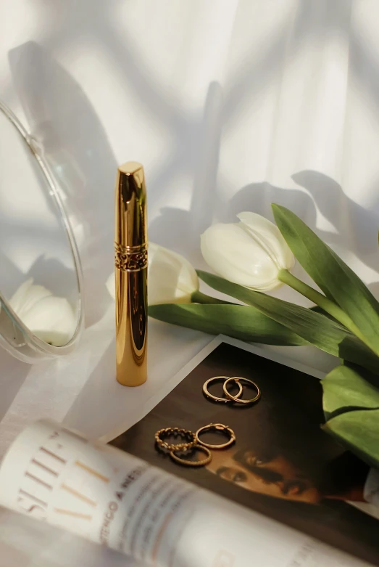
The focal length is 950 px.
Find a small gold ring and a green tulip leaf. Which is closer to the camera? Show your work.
Small gold ring: pixel (193, 462), depth ≈ 48.5 cm
Green tulip leaf: pixel (227, 322), depth ≈ 55.1 cm
Compare the depths: 48.5 < 55.1
Closer to the camera: small gold ring
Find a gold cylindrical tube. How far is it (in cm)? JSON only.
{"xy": [130, 274], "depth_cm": 50.8}
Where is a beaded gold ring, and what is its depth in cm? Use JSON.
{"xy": [175, 433], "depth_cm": 50.5}
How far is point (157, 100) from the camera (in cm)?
64.0
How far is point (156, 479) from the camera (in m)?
0.444
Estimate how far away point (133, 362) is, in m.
0.536
